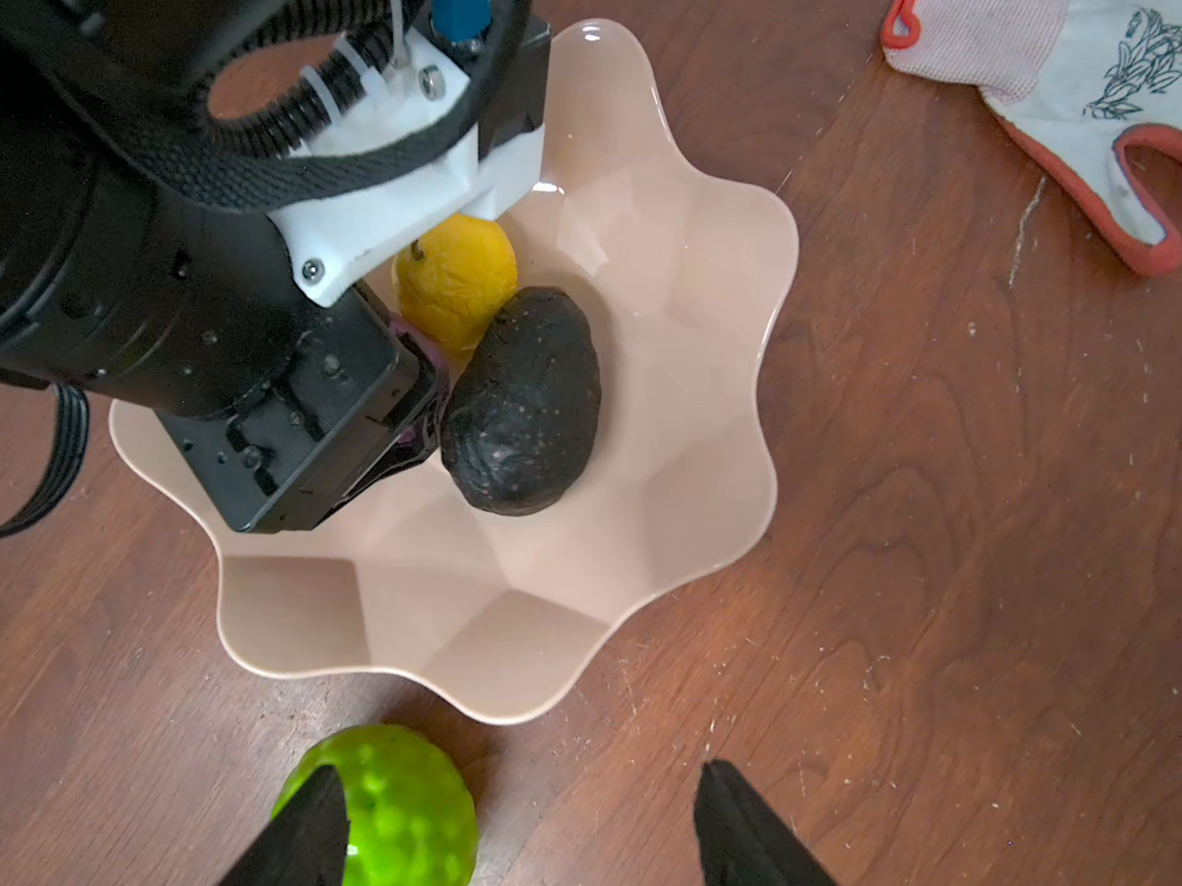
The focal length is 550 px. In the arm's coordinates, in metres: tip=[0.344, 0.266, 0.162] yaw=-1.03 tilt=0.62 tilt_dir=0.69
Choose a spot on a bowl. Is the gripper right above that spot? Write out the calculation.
Bowl: at (661, 511)
Spot straight below the gripper: (547, 685)
Offset right in the picture ~ 0.044 m
Offset up in the picture ~ 0.056 m
Picture right, in the arm's axes = (cos(yaw), sin(yaw)) = (cos(-1.03), sin(-1.03)) = (0.515, -0.857)
Picture up, in the arm's axes = (-sin(yaw), cos(yaw)) = (0.857, 0.515)
Move = offset right * picture right + offset up * picture up = 0.044 * (0.515, -0.857) + 0.056 * (0.857, 0.515) = (0.071, -0.009) m
Goal = tip + move = (0.344, 0.266) + (0.071, -0.009) = (0.415, 0.257) m
Distance to move = sqrt(0.071**2 + (-0.009)**2) = 0.072 m
Lined up (within 0.02 m)? 0.072 >= 0.02, so no
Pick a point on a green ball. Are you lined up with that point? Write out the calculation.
Green ball: at (415, 842)
Spot straight below the gripper: (547, 685)
Offset right in the picture ~ -0.045 m
Offset up in the picture ~ -0.050 m
Picture right, in the arm's axes = (cos(yaw), sin(yaw)) = (cos(-1.03), sin(-1.03)) = (0.515, -0.857)
Picture up, in the arm's axes = (-sin(yaw), cos(yaw)) = (0.857, 0.515)
Move = offset right * picture right + offset up * picture up = -0.045 * (0.515, -0.857) + (-0.050) * (0.857, 0.515) = (-0.066, 0.013) m
Goal = tip + move = (0.344, 0.266) + (-0.066, 0.013) = (0.278, 0.279) m
Distance to move = sqrt((-0.066)**2 + 0.013**2) = 0.067 m
Lined up (within 0.02 m)? 0.067 >= 0.02, so no
